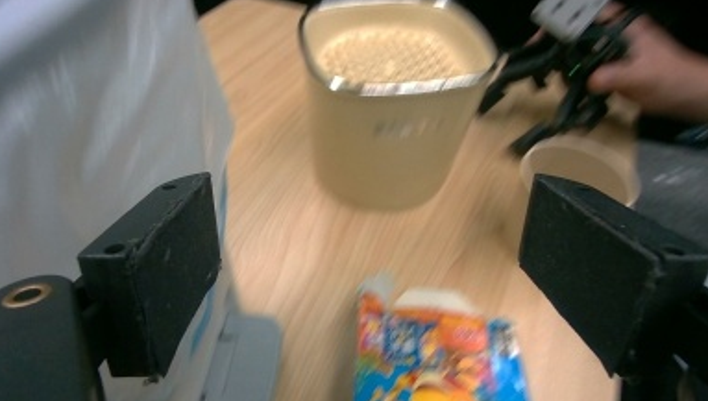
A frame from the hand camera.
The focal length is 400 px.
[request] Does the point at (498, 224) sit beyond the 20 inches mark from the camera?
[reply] no
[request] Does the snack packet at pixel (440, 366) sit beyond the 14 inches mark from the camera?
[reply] no
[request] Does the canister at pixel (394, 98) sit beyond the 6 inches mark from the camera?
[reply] yes
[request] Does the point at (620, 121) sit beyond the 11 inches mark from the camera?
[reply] yes
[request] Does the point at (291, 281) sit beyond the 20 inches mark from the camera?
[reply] no
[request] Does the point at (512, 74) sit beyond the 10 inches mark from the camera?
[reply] yes
